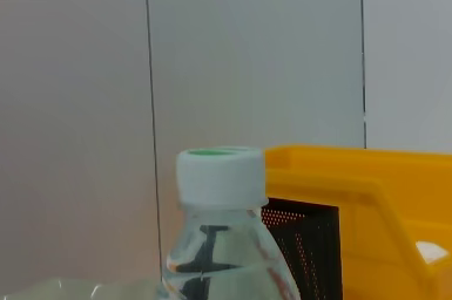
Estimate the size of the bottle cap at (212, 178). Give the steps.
Physical size ≈ 3.0 cm
Opposite edges: (177, 178), (264, 178)
Size in the image = 264 - 177 = 87 px
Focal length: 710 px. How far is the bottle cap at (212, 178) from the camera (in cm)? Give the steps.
Distance from the camera = focal length × physical size / size in the image = 710 × 3.0 / 87 = 24.5 cm
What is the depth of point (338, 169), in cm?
68.9
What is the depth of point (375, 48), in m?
0.954
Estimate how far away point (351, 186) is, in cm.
52.5
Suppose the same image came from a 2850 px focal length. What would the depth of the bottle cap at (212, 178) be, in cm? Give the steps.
Distance from the camera = focal length × physical size / size in the image = 2850 × 3.0 / 87 = 98.3 cm
